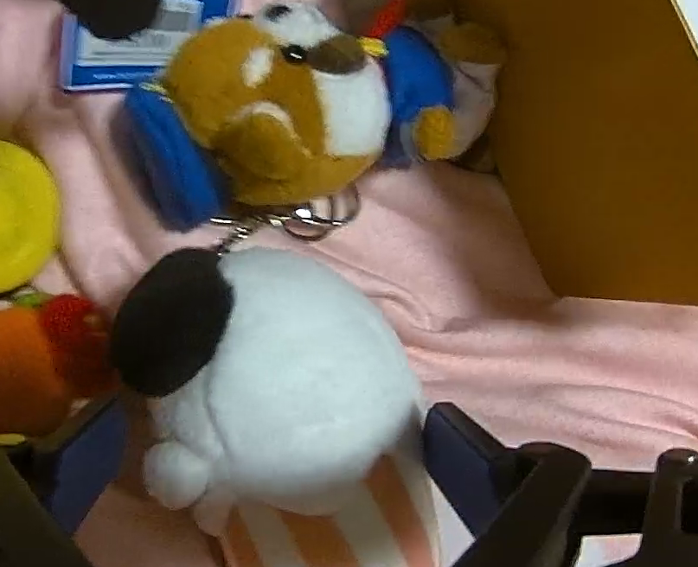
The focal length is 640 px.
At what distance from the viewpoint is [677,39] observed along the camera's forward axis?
0.431 feet

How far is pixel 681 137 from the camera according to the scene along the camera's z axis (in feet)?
0.482

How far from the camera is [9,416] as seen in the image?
0.559 feet

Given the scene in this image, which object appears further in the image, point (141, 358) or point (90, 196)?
point (90, 196)

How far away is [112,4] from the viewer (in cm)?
11.6

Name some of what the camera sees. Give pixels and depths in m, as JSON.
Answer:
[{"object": "white plush", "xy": [286, 369], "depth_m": 0.124}, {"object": "orange knitted toy", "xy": [9, 369], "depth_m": 0.170}]

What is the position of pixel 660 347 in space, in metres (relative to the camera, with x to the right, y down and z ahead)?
(0.114, 0.024, 0.217)

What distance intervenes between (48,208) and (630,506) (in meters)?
0.181

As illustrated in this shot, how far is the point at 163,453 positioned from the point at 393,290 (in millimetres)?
114

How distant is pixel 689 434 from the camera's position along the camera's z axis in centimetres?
20.2

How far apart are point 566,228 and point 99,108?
159 millimetres

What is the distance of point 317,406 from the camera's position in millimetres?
122

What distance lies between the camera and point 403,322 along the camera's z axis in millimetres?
216

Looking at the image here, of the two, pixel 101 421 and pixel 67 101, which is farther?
pixel 67 101

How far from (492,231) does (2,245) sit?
0.172 metres

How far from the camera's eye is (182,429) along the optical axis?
0.121 m

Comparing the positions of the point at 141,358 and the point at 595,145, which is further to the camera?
the point at 595,145

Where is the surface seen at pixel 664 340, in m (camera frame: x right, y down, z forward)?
(0.117, 0.022, 0.219)
